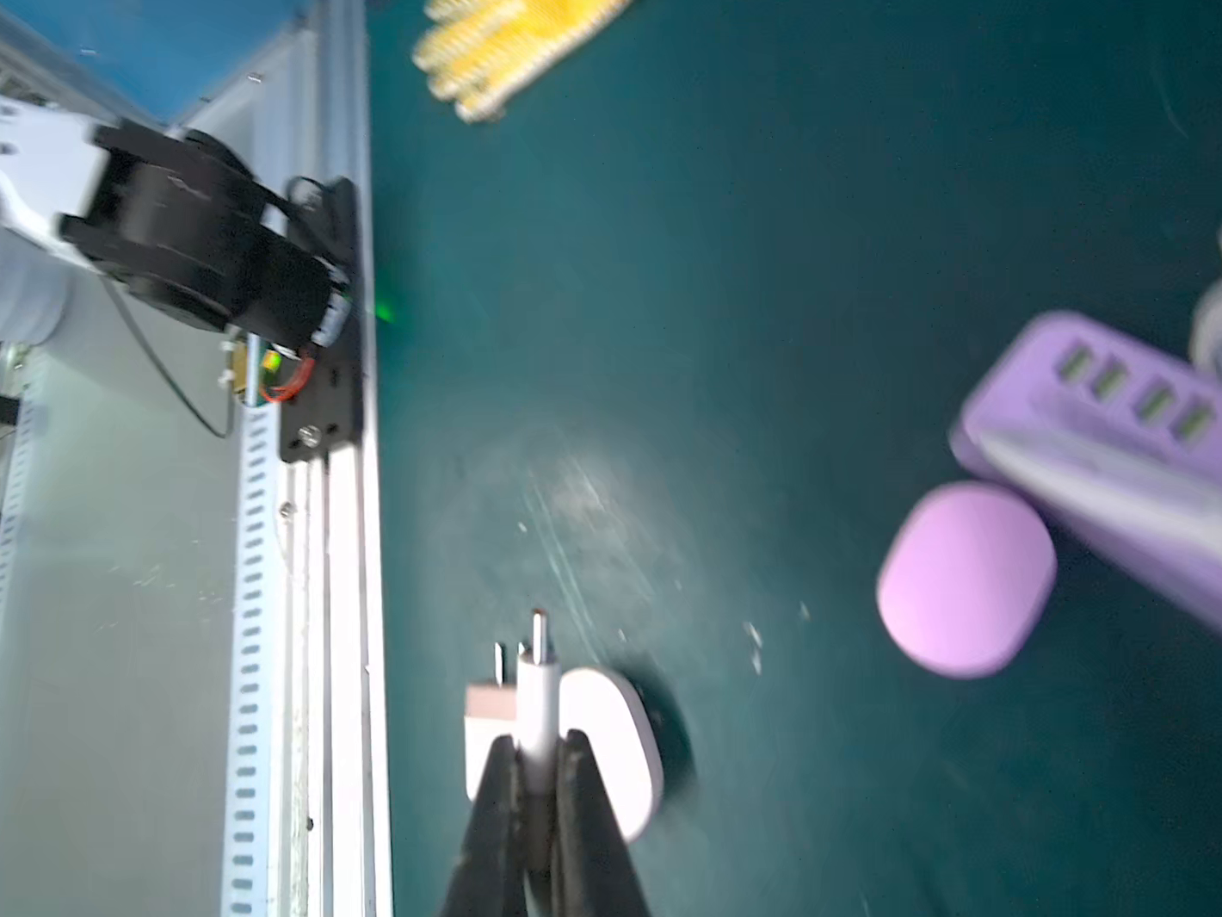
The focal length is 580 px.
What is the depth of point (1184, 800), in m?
0.175
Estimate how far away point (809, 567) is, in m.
0.237
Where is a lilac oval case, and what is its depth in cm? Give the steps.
Position in the image: (966, 579)
Edges: (922, 665), (1009, 491)
Size in the image = √((1009 − 922)² + (665 − 491)²) = 195 px
Physical size ≈ 6.1 cm
Distance = focal length × physical size ÷ size in the image = 580 × 6.1 ÷ 195 = 18.1 cm
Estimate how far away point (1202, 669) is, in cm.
17.9
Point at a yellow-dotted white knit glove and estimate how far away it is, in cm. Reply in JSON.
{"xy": [519, 12], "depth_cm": 39.1}
